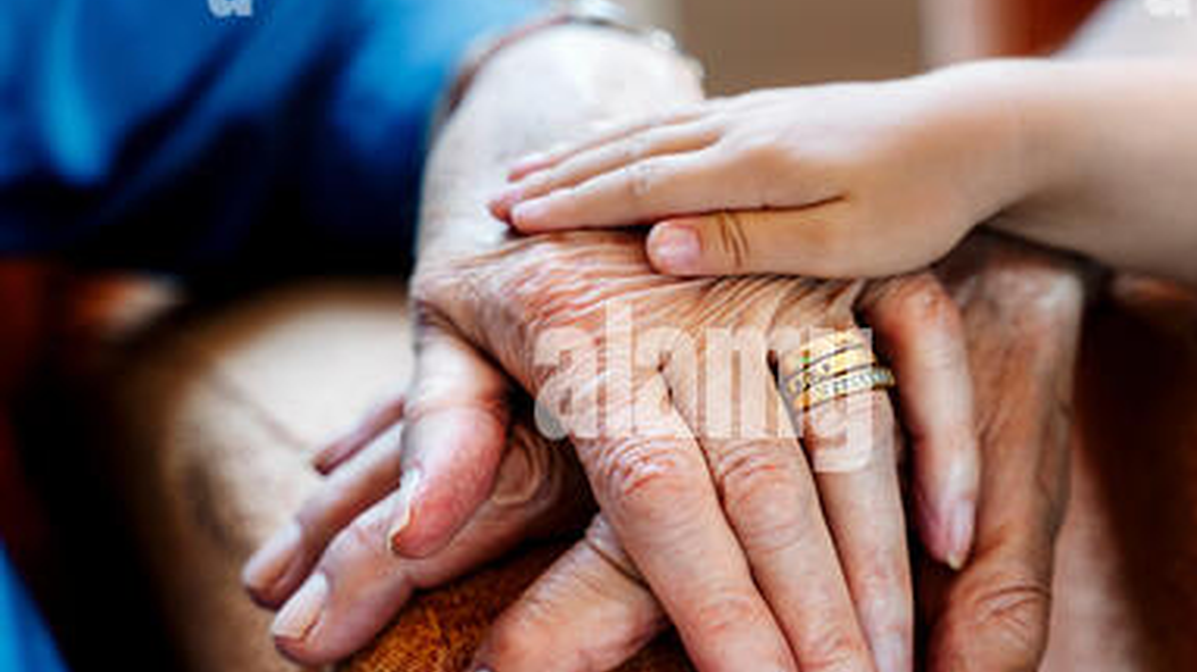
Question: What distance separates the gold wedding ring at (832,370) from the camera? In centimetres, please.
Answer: Approximately 44.2cm.

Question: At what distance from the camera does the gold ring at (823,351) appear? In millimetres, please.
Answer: Approximately 444mm.

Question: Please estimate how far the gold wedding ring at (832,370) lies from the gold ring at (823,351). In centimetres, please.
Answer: My estimate is 0.5cm.

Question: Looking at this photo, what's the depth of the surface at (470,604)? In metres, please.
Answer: Looks like 0.435m.

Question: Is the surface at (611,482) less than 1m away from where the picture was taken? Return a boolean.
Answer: True

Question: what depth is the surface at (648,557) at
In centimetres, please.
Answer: 41.6cm from the camera.

